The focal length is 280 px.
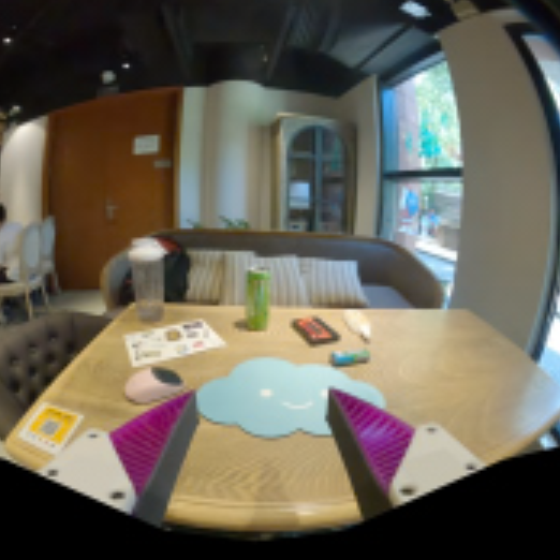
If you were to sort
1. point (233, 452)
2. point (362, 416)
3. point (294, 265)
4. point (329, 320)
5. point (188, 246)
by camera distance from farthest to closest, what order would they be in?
point (188, 246), point (294, 265), point (329, 320), point (233, 452), point (362, 416)

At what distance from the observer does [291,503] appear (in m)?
0.252

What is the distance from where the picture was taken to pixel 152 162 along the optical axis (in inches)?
113.87

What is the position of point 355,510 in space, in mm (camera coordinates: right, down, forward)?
(98, 270, 237)

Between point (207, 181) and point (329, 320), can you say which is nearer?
point (329, 320)

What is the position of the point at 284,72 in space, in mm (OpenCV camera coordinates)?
(120, -2453, 2652)

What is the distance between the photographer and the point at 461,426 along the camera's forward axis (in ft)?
1.159

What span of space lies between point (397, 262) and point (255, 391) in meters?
1.475

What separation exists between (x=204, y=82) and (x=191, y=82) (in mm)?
156

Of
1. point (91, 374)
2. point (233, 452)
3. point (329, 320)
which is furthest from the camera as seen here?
point (329, 320)

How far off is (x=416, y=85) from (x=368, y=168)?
1066 mm

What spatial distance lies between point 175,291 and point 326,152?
2.290 m

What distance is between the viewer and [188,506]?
230 millimetres

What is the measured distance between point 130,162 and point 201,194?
1005mm

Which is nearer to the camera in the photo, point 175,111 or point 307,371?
point 307,371

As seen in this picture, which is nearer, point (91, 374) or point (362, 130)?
point (91, 374)

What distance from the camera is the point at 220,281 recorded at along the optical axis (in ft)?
5.002

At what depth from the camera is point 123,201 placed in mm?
2914

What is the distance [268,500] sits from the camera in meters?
0.255

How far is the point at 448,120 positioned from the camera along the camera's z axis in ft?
5.104

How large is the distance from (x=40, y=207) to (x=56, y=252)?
66.6cm

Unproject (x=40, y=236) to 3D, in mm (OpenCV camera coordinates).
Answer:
(-2441, -472, 2070)

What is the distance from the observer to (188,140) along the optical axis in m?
2.829
